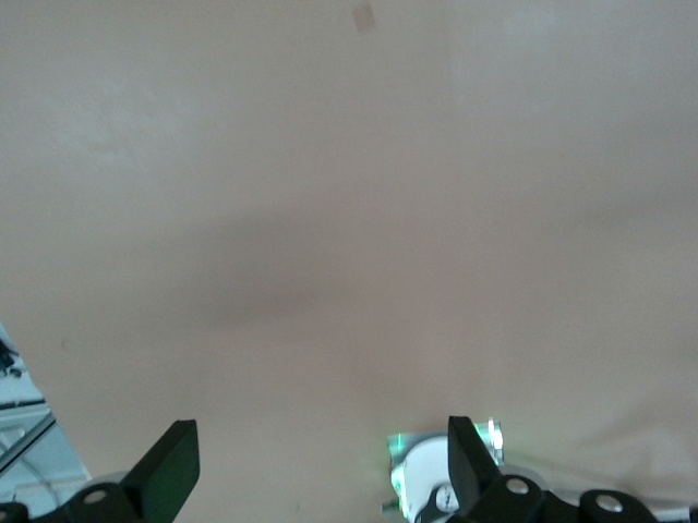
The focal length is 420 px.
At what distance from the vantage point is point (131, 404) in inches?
28.85

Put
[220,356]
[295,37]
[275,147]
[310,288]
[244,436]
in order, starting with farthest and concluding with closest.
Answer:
[244,436], [220,356], [310,288], [275,147], [295,37]

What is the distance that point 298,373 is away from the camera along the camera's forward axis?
27.24 inches

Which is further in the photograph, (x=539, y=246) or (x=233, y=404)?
(x=233, y=404)

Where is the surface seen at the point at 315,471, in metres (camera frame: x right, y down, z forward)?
(-0.066, 0.372, 0.763)

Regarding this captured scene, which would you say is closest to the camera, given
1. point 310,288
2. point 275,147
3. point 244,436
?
point 275,147

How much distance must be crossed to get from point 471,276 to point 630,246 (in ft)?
0.733

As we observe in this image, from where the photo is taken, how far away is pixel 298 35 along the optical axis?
20.50 inches

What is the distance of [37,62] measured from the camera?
0.547 meters

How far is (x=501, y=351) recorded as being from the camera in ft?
2.162

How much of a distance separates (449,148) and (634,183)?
0.252m

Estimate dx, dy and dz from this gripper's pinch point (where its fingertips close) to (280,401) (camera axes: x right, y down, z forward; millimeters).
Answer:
(-111, 167, 550)

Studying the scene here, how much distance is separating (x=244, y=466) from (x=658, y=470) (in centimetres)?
72.4

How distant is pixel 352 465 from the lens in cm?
75.5

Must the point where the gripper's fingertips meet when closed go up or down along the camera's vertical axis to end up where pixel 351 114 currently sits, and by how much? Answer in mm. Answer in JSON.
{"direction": "up", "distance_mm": 260}

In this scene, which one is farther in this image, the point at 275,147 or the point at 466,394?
the point at 466,394

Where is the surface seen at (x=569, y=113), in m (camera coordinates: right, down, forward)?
(0.277, -0.194, 0.535)

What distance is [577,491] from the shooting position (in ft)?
2.452

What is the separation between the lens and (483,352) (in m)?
0.661

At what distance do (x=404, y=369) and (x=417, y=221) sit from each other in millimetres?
245

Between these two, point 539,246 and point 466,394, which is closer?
point 539,246

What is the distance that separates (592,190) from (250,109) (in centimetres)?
47.0

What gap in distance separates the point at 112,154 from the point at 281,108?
9.76 inches

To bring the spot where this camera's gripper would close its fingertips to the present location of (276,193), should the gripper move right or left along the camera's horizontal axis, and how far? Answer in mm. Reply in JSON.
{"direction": "left", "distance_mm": 96}

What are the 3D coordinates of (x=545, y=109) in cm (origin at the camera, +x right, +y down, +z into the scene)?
(24.6, -20.0, 53.5)

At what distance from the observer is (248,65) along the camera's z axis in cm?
53.6

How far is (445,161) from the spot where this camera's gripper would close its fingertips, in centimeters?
46.8
